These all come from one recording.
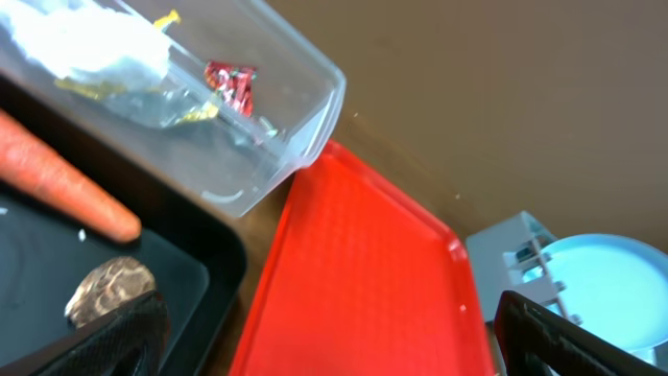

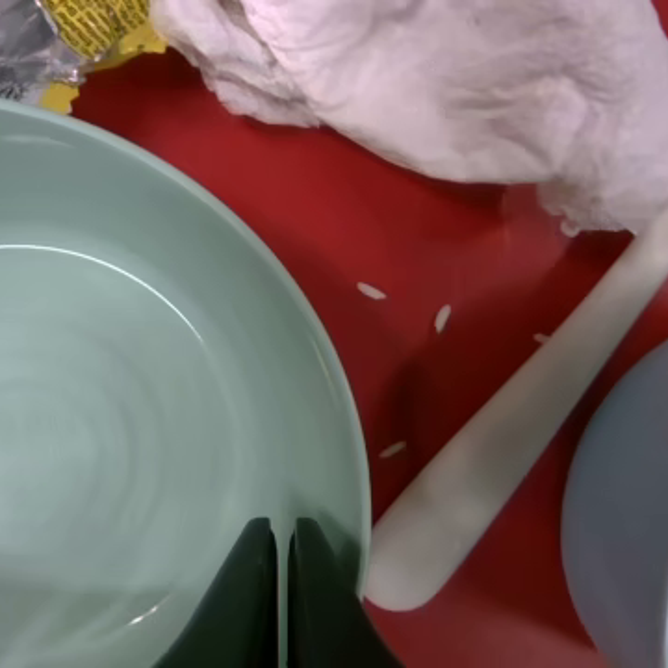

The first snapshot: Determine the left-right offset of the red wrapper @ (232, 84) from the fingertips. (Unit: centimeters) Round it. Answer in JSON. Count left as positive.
{"left_cm": 11}

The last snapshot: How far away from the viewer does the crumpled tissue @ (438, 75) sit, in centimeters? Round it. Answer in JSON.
{"answer_cm": 11}

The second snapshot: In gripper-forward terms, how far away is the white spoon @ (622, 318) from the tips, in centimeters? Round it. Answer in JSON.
{"answer_cm": 5}

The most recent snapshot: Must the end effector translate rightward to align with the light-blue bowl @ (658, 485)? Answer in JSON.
{"answer": true}

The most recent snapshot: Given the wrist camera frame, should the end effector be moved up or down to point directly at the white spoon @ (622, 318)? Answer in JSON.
{"answer": "up"}

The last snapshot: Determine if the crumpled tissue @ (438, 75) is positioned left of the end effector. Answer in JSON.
{"answer": false}

